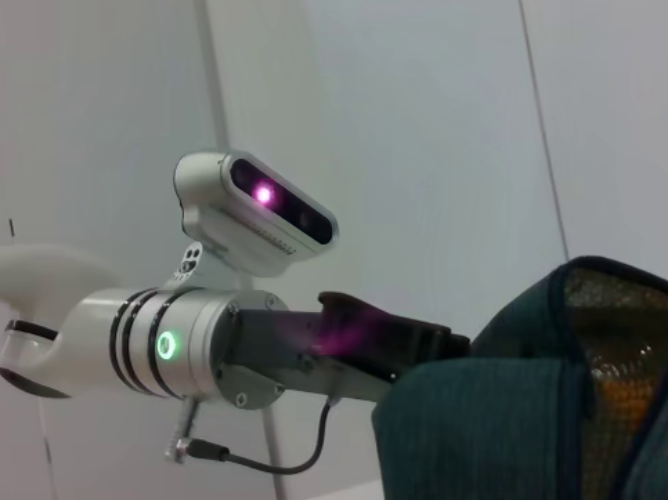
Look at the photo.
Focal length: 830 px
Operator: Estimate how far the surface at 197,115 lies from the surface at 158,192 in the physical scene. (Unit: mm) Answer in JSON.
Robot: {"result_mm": 153}
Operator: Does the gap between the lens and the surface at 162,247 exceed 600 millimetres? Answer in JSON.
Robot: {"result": true}
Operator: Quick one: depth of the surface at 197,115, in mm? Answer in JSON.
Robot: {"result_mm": 1467}
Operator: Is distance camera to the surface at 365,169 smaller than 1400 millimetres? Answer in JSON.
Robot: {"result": true}
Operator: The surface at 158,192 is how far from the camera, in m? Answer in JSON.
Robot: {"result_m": 1.447}
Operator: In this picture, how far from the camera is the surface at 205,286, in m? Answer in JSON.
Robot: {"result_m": 0.431}
